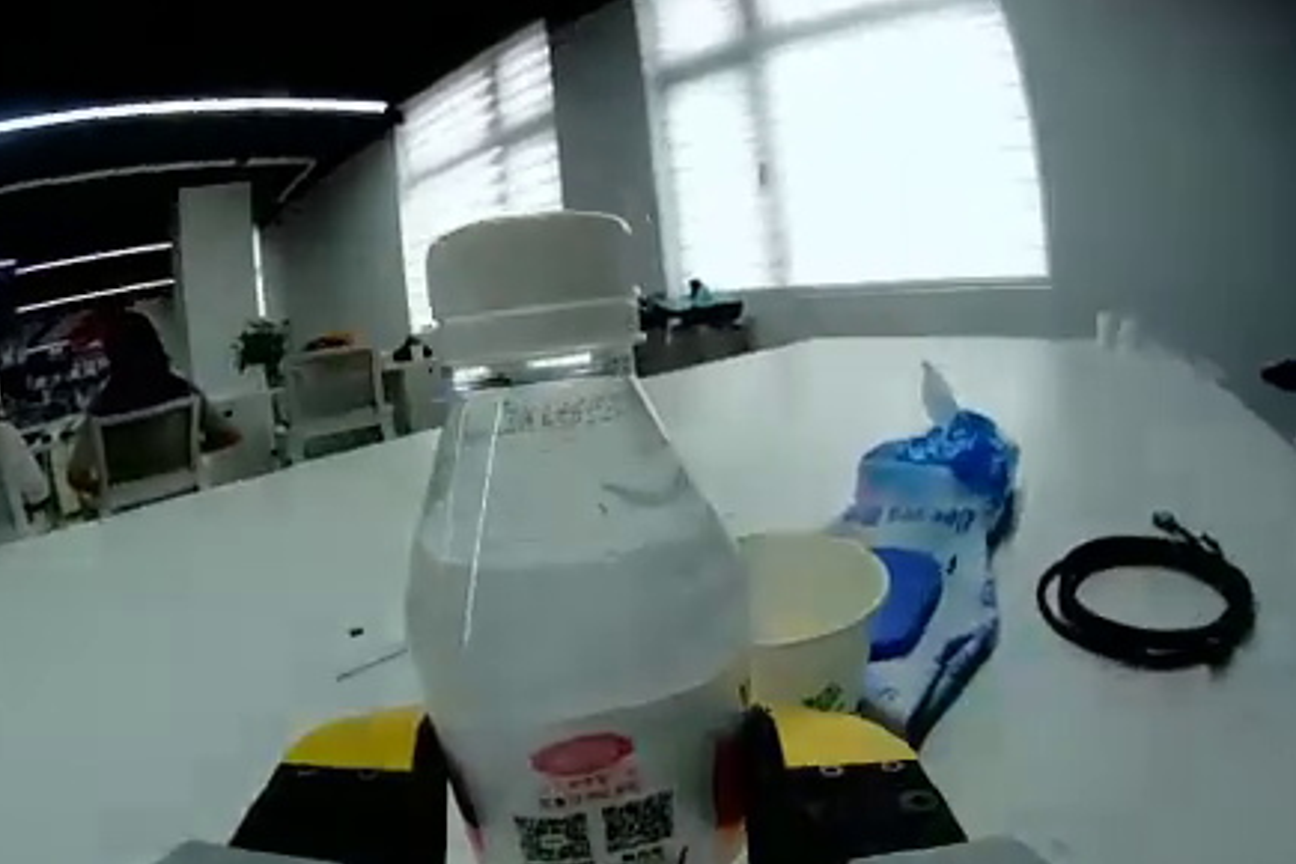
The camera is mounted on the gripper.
### Is the white cap located at column 525, row 287 thinner than 3 centimetres across? Write 1 for yes and 0 for no.
1

### Which direction, right or left, gets the white cap located at column 525, row 287 over to the paper cup?
right

### To get to the white cap located at column 525, row 287, which way along the depth axis does the paper cup move, closer to the camera or farther from it?
closer

### On screen, must the paper cup move down or up to reach the white cap located at column 525, row 287?
up

